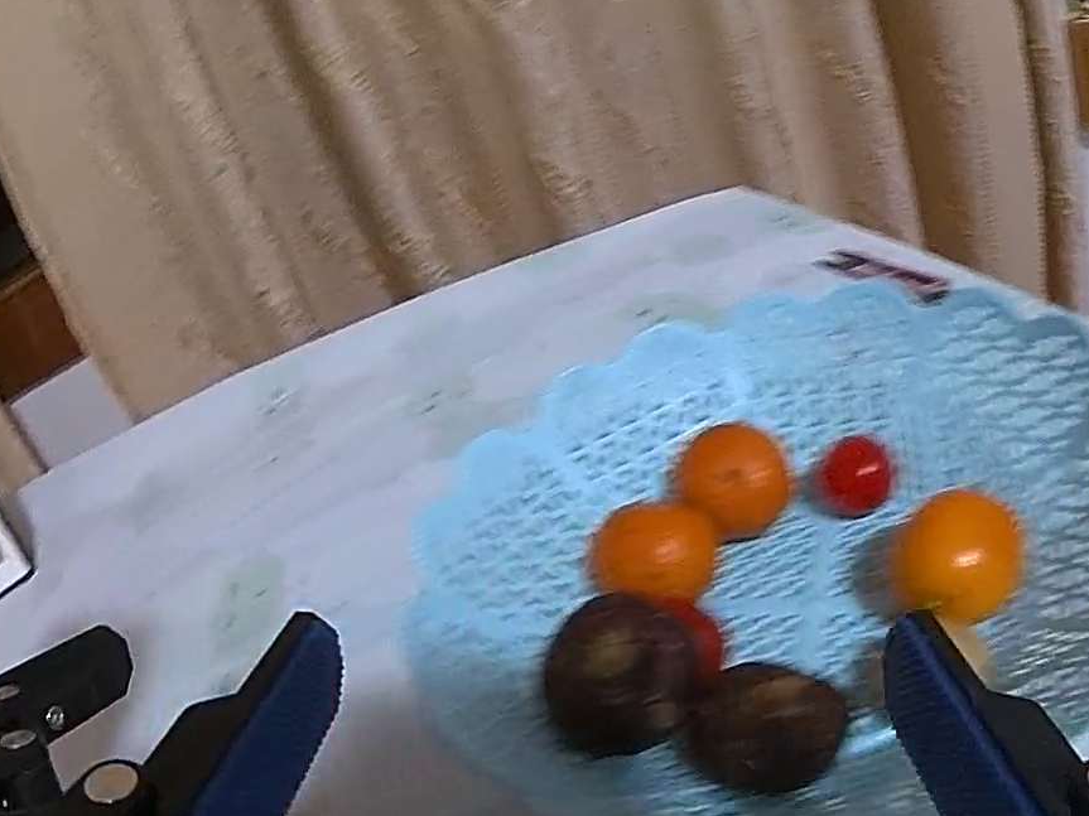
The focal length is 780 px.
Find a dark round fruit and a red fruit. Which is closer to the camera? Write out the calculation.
Dark round fruit: at (616, 661), depth: about 17.7 cm
Red fruit: at (854, 479), depth: about 23.9 cm
Comparison: 17.7 < 23.9
Answer: dark round fruit
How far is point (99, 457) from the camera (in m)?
0.499
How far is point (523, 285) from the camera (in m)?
0.539
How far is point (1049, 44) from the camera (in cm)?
75.4
